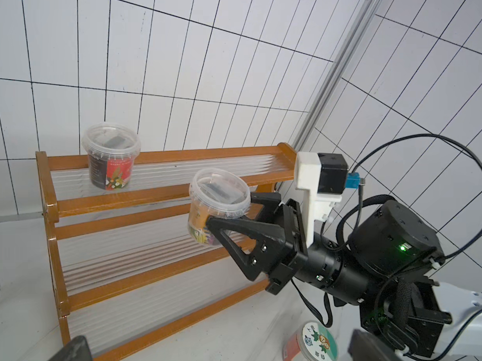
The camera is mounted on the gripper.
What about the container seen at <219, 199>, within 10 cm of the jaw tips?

nope

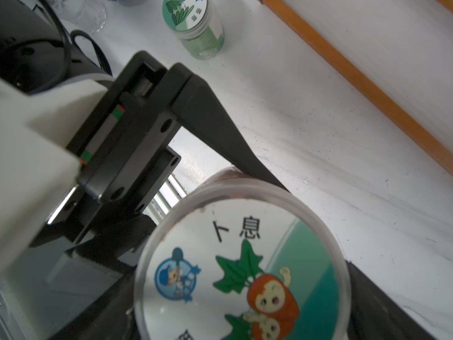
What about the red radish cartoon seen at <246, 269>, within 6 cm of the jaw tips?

yep

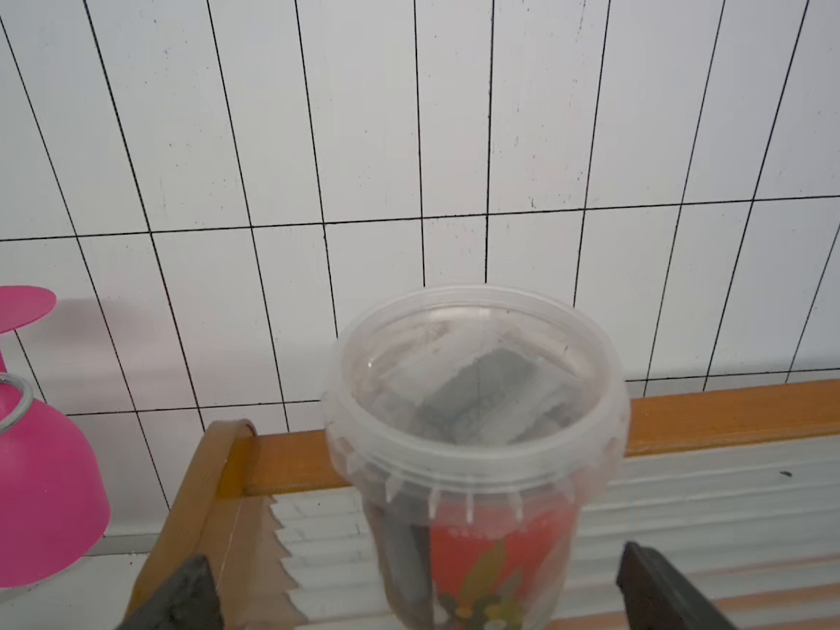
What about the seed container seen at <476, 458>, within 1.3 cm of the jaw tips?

nope

